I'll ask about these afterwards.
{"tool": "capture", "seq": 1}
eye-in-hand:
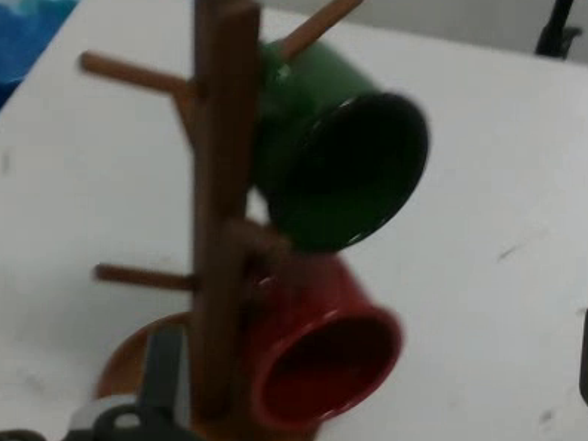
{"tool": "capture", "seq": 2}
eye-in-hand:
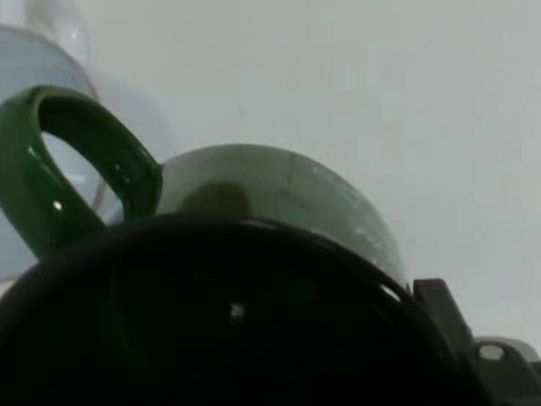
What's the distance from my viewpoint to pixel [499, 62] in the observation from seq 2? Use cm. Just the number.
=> 41.2
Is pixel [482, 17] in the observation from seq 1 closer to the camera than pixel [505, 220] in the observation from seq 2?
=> Nope
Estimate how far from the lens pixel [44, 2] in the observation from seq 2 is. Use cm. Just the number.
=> 41.2
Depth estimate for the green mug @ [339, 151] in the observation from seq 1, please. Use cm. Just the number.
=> 45.9
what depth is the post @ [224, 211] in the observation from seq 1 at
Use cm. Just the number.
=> 43.5
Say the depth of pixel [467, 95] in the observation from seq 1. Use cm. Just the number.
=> 84.0
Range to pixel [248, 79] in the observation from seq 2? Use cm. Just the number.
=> 43.6
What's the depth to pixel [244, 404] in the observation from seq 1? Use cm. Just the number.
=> 57.6
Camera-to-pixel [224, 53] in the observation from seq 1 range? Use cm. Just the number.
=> 37.1
